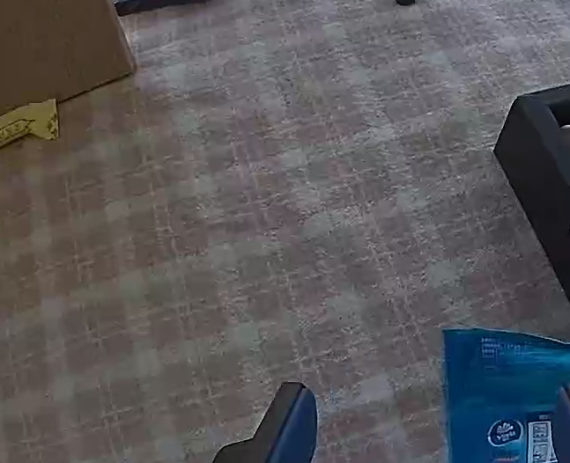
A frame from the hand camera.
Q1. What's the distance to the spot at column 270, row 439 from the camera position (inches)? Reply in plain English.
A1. The spot at column 270, row 439 is at a depth of 3.7in.

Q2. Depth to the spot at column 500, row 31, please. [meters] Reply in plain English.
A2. The distance from the camera to the spot at column 500, row 31 is 0.297m.

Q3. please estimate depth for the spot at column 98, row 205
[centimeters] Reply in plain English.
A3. The spot at column 98, row 205 appears at a camera distance of 27.8cm.

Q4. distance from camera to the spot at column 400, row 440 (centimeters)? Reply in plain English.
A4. Relative to the camera, the spot at column 400, row 440 sits at a depth of 21.5cm.

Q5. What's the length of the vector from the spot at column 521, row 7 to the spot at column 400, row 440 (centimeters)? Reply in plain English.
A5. The spot at column 400, row 440 lies at a distance from the spot at column 521, row 7 of about 27.2cm.

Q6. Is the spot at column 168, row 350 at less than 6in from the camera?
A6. No.

